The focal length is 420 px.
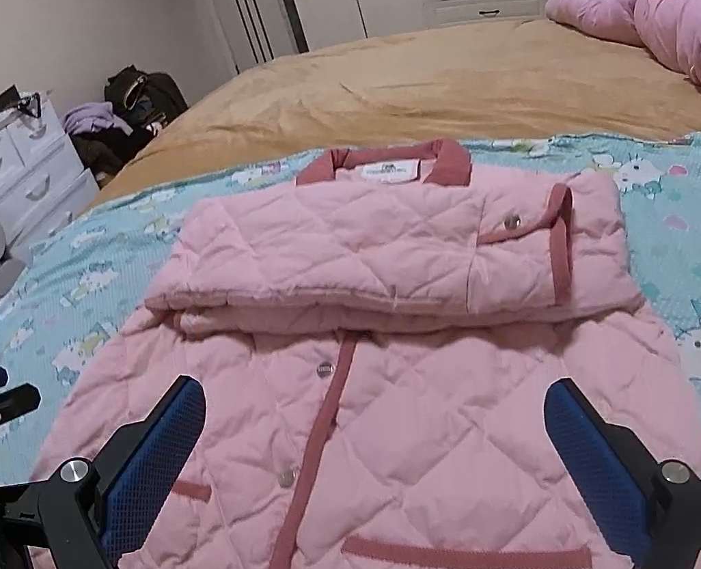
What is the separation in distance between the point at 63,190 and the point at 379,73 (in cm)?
135.4

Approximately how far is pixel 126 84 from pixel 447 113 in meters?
2.081

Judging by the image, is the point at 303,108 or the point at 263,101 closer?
the point at 303,108

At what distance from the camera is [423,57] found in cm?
113.5

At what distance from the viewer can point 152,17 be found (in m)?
2.291

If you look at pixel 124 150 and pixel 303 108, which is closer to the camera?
pixel 303 108

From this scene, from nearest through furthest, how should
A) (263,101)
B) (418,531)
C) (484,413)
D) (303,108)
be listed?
1. (418,531)
2. (484,413)
3. (303,108)
4. (263,101)

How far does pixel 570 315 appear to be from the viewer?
293mm

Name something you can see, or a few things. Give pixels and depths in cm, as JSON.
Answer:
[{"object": "pink quilted jacket", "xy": [379, 398], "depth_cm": 30.0}, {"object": "bed", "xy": [447, 91], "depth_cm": 82.6}]

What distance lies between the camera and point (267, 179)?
68.3cm

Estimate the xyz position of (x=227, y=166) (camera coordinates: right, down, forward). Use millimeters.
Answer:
(-247, -233, 788)

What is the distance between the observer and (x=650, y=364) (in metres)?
0.240

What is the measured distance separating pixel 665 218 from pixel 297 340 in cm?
42.5

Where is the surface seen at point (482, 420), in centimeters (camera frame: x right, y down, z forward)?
(8.7, 9.1, 25.9)

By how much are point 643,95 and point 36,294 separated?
1245 millimetres

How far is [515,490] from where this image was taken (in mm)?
213

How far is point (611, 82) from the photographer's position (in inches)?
28.15

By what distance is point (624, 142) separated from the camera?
504 mm
